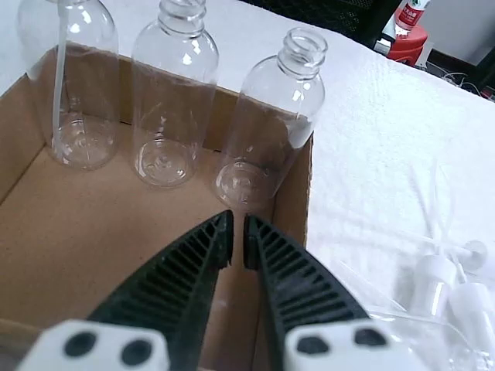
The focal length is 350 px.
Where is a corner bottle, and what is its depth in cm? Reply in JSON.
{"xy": [267, 124], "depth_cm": 17.7}
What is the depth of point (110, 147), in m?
0.226
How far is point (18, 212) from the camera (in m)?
0.194
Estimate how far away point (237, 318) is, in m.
0.195
